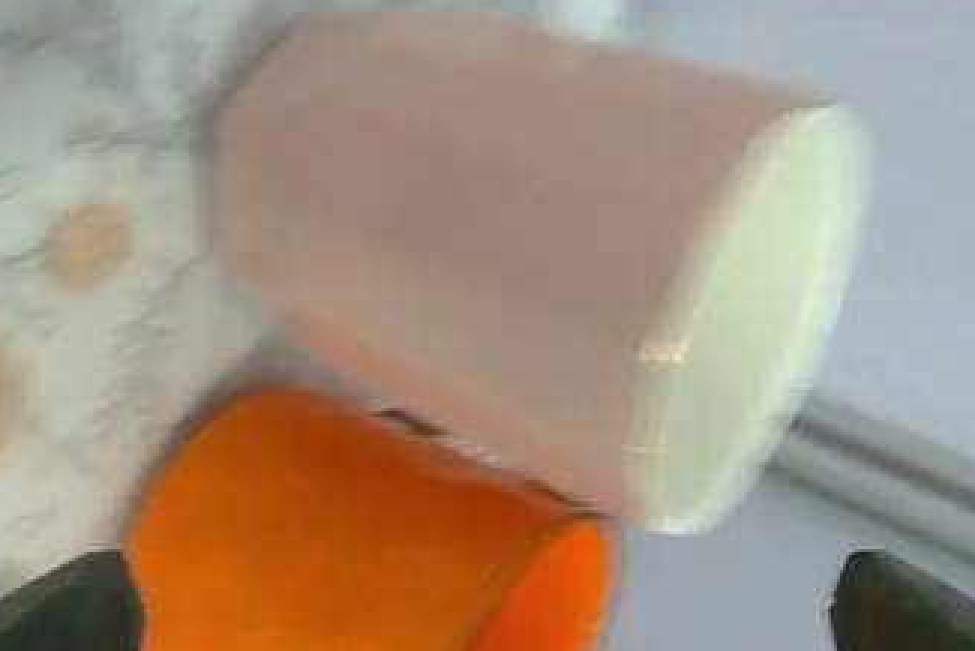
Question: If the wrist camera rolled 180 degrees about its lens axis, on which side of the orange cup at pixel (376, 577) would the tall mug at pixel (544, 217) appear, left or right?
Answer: left

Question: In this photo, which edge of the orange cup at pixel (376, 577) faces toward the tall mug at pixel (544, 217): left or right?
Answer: right

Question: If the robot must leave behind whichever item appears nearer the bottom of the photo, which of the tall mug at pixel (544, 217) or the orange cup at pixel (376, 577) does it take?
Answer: the tall mug

